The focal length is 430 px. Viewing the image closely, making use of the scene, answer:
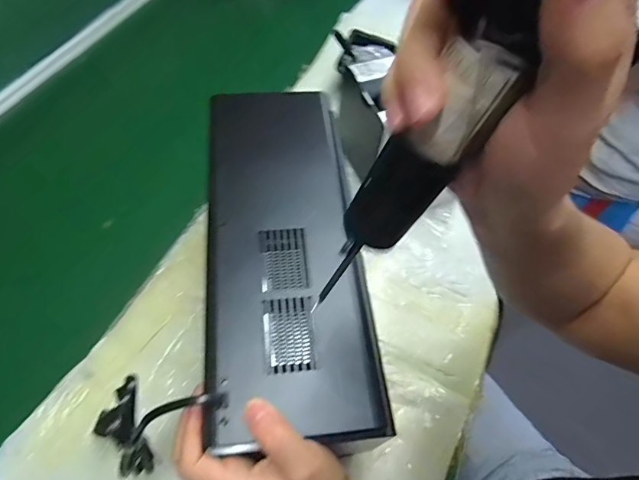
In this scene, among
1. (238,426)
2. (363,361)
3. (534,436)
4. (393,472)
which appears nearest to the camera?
(238,426)

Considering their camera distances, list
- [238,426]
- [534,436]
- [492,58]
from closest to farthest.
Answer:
1. [492,58]
2. [238,426]
3. [534,436]

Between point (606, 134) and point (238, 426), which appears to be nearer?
point (238, 426)

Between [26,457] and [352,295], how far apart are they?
0.383 metres

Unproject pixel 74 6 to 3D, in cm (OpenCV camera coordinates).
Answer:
(-66.8, -63.7, 116.4)

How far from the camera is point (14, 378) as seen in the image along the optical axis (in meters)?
0.682

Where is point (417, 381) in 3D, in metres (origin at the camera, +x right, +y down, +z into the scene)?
(0.117, 0.168, 0.510)

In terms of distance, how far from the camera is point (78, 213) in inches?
30.32

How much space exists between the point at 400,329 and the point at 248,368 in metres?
0.272

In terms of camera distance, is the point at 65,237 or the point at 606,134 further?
the point at 606,134

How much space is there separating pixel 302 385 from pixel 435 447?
0.243 m

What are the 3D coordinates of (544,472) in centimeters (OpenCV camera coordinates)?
(28.4, 29.4, 53.9)

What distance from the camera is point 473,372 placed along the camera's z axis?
0.518 metres

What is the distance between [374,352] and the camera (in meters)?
0.346

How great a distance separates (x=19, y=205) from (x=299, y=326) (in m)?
0.640

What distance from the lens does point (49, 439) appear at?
0.448 m

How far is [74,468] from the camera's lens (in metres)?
0.435

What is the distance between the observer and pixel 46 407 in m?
0.471

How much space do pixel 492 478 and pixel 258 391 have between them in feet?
1.389

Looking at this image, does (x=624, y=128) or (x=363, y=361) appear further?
(x=624, y=128)

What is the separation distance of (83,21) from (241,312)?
125.1 centimetres

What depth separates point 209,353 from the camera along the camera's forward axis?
0.325 m

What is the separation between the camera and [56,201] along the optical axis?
2.468ft
